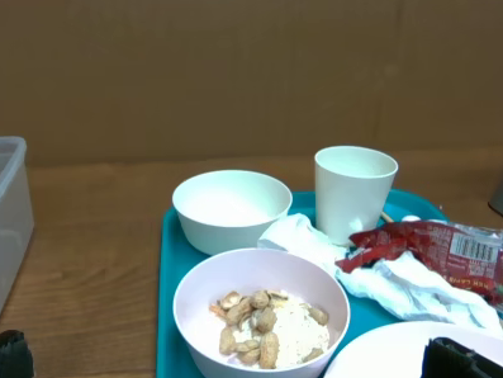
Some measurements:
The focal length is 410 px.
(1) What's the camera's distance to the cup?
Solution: 14.8 inches
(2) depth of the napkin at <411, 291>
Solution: 12.8 inches
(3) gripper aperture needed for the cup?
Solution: 2.5 inches
